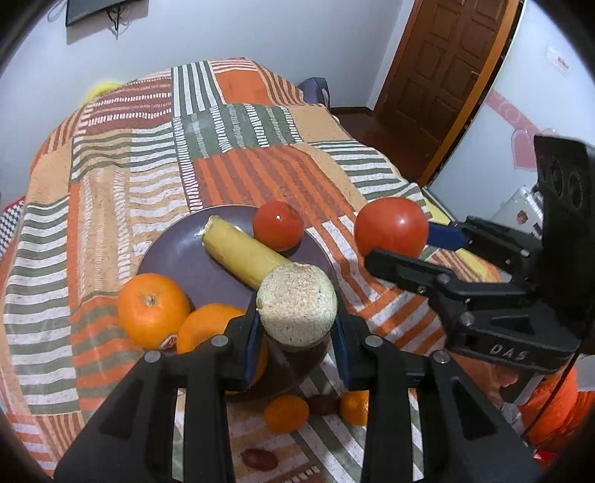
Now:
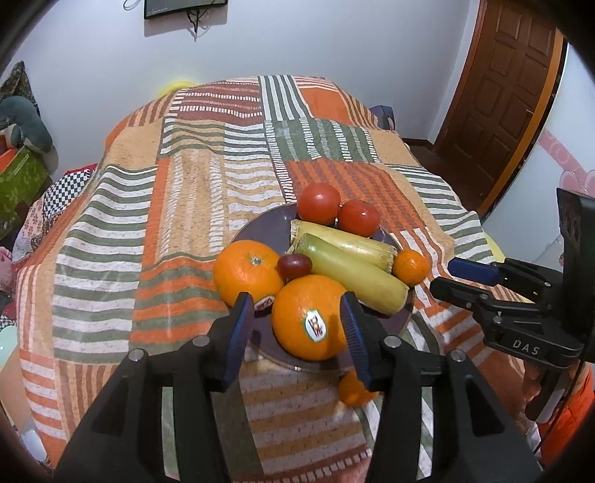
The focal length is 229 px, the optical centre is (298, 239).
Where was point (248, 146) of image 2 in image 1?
[156, 150]
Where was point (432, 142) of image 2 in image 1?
[371, 108]
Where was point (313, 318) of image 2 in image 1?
hidden
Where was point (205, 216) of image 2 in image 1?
[113, 243]
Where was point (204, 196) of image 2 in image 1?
[111, 220]
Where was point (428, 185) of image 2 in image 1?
[358, 160]
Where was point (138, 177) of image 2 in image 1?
[54, 210]
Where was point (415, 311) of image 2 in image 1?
hidden
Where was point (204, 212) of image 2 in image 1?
[113, 239]
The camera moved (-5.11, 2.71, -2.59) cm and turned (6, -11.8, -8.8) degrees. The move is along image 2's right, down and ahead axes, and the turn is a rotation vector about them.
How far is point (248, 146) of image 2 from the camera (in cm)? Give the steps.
Match in image 1: (156, 150)
Lens distortion: too large to triangulate
Depth ≈ 36.3 cm
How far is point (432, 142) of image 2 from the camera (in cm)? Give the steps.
Match in image 1: (371, 108)
Lens distortion: too large to triangulate
Depth ≈ 179.3 cm
